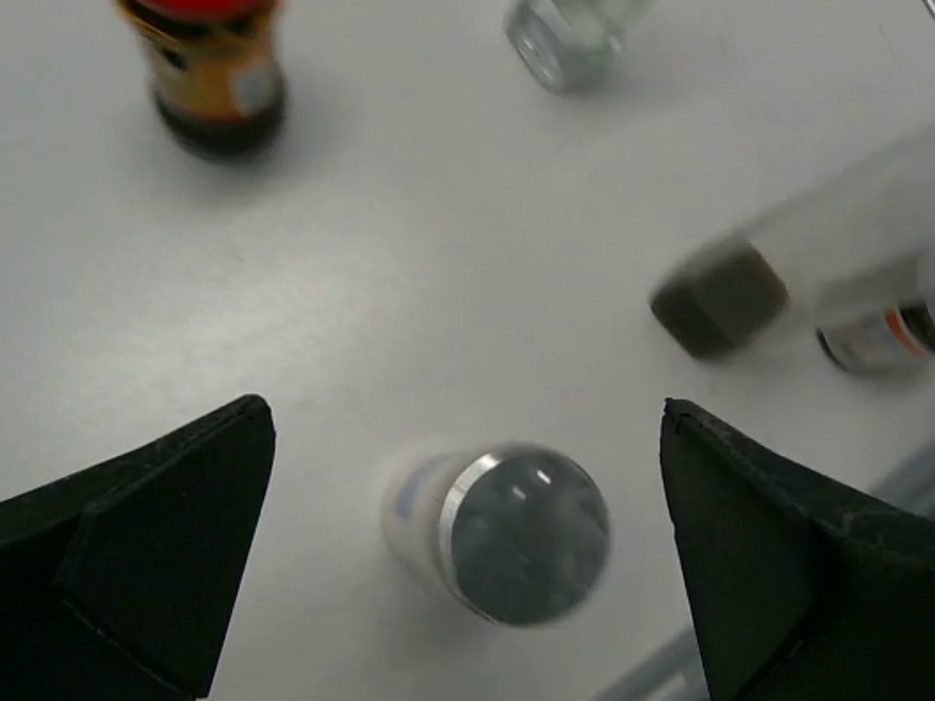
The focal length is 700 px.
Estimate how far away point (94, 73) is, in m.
0.355
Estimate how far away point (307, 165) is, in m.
0.377
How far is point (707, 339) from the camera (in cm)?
39.3
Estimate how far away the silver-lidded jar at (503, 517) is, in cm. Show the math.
Real size ≈ 5.3 cm
Edges: (455, 596), (545, 450)
Size in the image = √((545 − 455)² + (596 − 450)²) = 172 px
Distance from the camera = focal length × real size / size in the image = 700 × 5.3 / 172 = 21.6 cm
